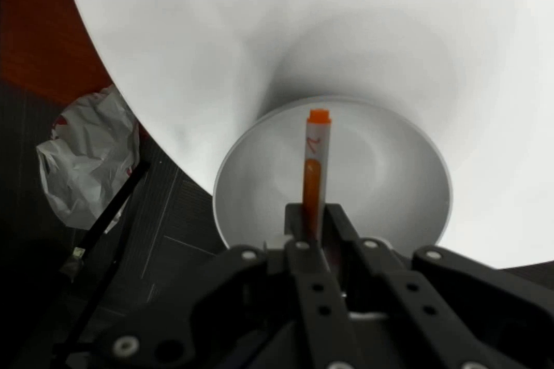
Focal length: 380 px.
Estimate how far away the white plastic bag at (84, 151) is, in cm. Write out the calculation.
Actual span ≈ 24.5 cm
Opposite edges: (52, 127), (124, 181)
Span in the image = √((124 − 52)² + (181 − 127)²) = 90 px
Depth = focal length × actual span / span in the image = 380 × 24.5 / 90 = 103.4 cm
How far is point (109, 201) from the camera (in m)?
1.109
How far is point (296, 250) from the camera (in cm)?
12.4
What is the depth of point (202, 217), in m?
1.363
